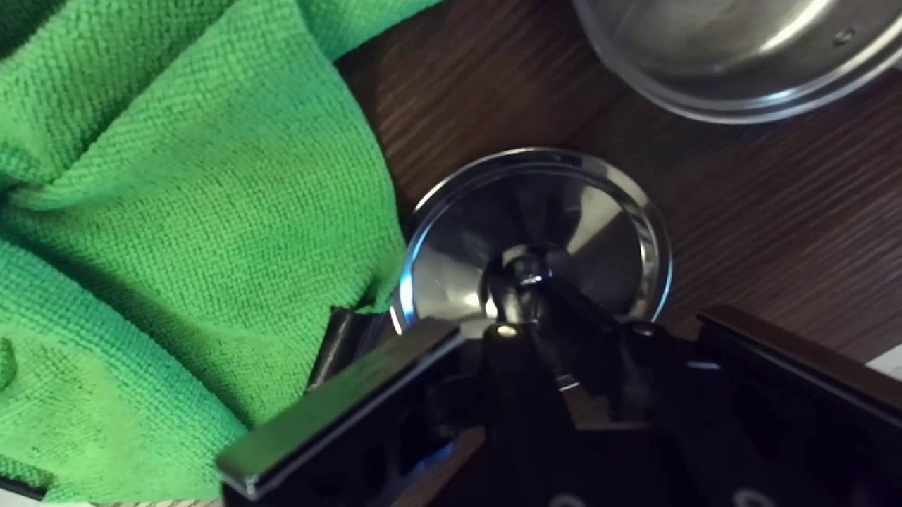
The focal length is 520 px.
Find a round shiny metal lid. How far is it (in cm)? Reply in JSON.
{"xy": [546, 199], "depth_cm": 16.4}
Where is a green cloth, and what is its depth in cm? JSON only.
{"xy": [199, 219], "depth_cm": 16.3}
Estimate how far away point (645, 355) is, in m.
0.116
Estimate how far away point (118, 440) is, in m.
0.192
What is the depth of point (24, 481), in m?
0.209
